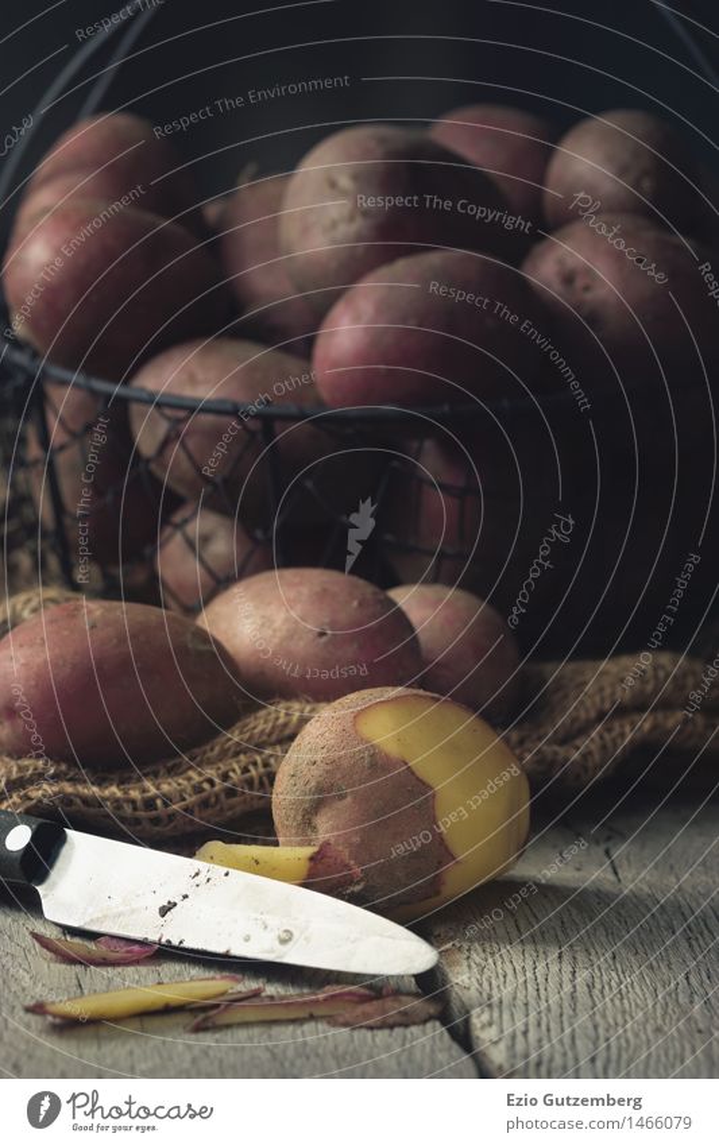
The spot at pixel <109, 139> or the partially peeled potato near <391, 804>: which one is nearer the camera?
The partially peeled potato near <391, 804>.

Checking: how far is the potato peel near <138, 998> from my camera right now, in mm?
510 millimetres.

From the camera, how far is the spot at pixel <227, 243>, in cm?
71.5 centimetres.

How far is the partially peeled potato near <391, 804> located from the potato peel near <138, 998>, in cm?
7.7 centimetres.

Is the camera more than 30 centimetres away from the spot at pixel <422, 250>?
Yes.

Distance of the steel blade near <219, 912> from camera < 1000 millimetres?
Yes.

